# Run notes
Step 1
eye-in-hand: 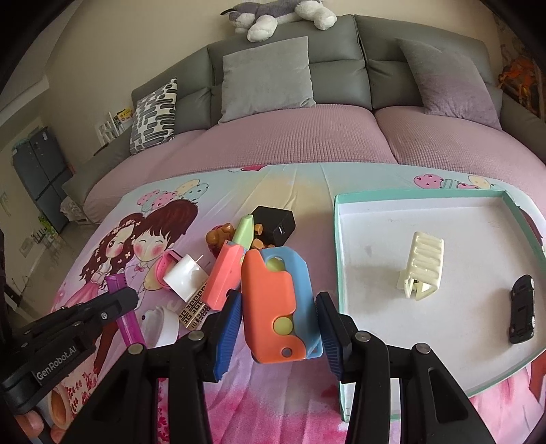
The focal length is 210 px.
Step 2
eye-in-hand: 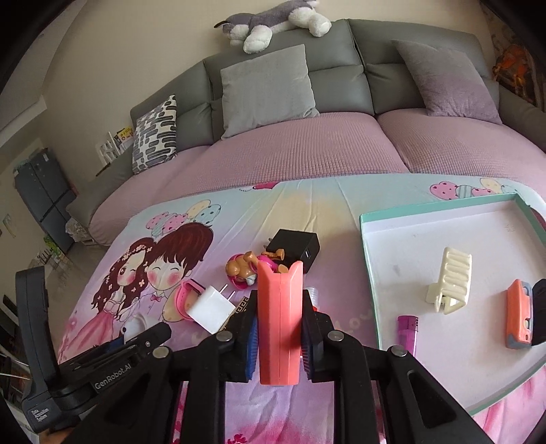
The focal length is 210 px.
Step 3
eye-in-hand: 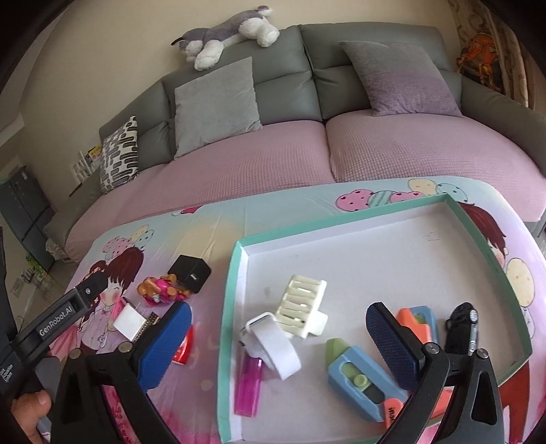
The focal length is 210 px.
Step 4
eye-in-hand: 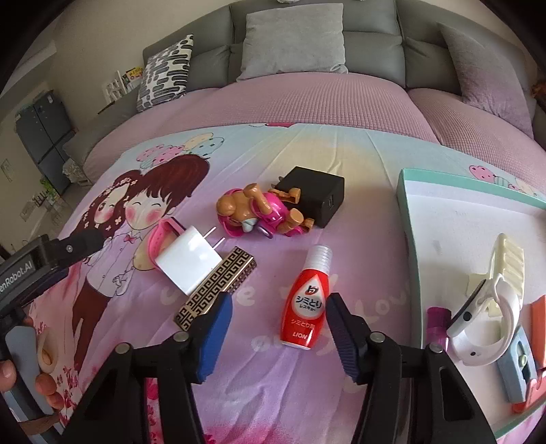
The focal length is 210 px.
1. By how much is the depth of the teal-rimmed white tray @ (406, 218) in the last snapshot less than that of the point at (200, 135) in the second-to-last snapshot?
587mm
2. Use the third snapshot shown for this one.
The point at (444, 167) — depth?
about 314mm
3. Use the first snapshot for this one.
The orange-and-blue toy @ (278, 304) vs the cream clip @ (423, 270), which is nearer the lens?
the orange-and-blue toy
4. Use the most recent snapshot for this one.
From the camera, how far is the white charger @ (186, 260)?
about 149mm
